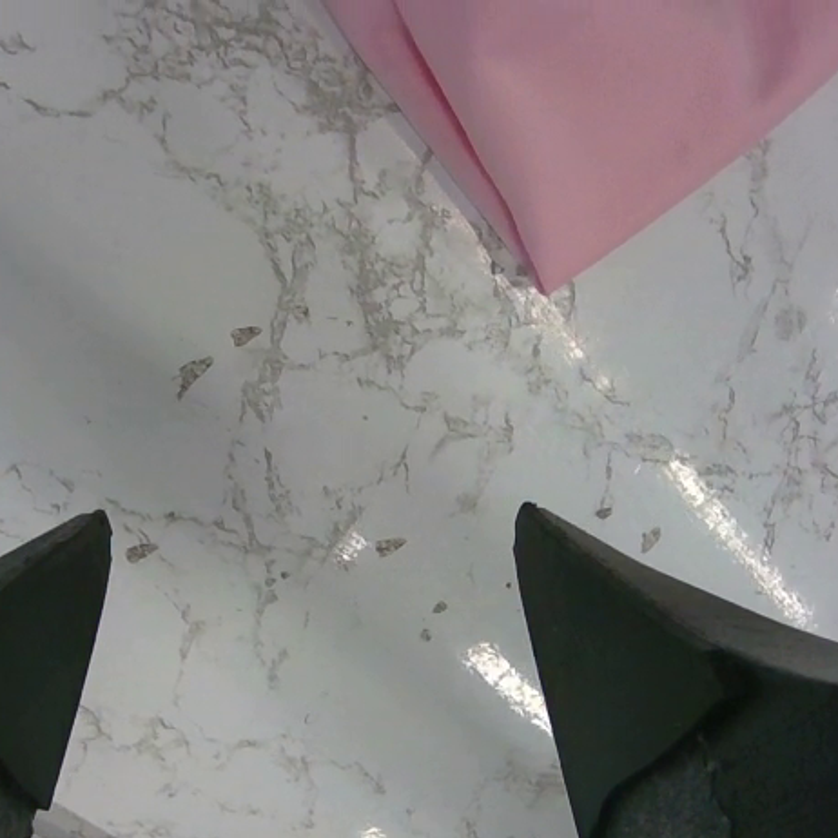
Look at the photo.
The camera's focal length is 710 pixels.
Laterally, the pink cloth located at (574, 116) lies away from the gripper tips by 7.4 cm to the right.
The forward distance from the fingertips along the approach axis to the pink cloth located at (574, 116) is 11.5 cm.
